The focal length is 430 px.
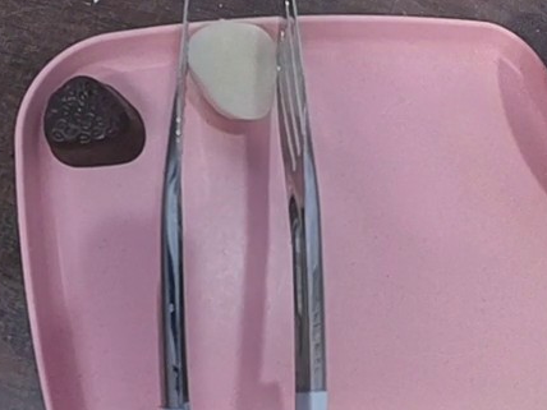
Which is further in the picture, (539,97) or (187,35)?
(539,97)

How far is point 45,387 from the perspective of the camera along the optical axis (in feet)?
0.363

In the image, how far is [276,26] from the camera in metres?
0.144

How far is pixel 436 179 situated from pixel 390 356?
0.068m

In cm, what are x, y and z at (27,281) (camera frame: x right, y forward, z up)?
(-7.4, 11.5, -2.3)

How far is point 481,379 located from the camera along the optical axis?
15.0 centimetres

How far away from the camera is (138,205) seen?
137 mm

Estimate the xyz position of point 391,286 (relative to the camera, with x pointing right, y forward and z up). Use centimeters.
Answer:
(4.2, 14.9, -2.9)

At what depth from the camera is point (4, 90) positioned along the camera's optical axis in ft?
0.447

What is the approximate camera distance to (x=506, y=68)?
17.4 cm

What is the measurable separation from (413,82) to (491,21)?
69mm

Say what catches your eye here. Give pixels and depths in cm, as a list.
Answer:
- dark chocolate [92,121]: 12.4 cm
- pink tray [440,242]: 15.5 cm

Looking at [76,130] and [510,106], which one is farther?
[510,106]

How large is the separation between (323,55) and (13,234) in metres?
0.130

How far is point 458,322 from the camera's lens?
5.96 inches

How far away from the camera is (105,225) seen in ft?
0.440

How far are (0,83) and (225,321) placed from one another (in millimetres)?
121

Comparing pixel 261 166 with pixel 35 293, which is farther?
pixel 261 166
